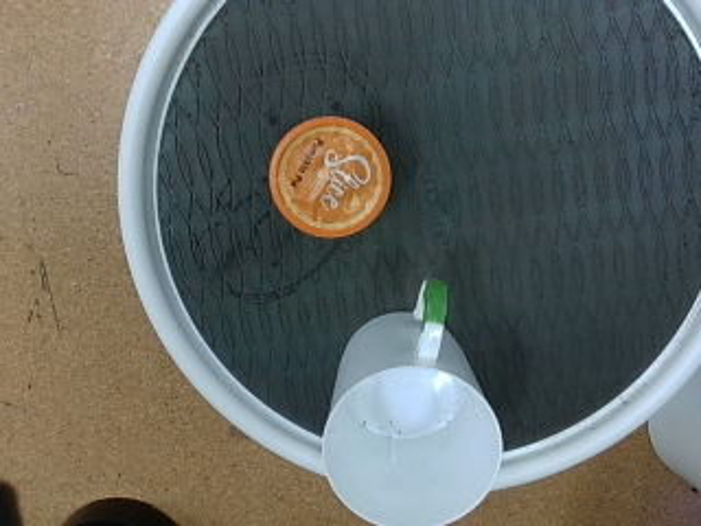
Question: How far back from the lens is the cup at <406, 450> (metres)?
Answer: 0.333 m

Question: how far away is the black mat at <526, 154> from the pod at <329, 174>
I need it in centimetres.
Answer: 10.1 cm

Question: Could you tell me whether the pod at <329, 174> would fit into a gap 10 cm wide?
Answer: yes

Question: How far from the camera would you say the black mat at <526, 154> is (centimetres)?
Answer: 31.8 cm

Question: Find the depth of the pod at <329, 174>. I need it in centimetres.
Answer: 28.0 cm

